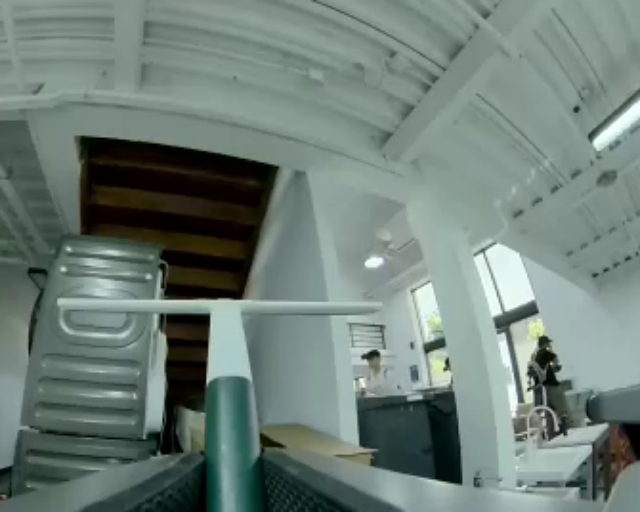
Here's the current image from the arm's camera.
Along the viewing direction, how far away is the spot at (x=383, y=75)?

1.62 meters

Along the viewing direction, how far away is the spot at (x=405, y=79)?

1.78 meters

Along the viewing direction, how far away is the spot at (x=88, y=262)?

0.94 meters

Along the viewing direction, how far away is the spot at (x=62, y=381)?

0.68 meters

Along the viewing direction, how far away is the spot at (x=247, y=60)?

1.44 meters

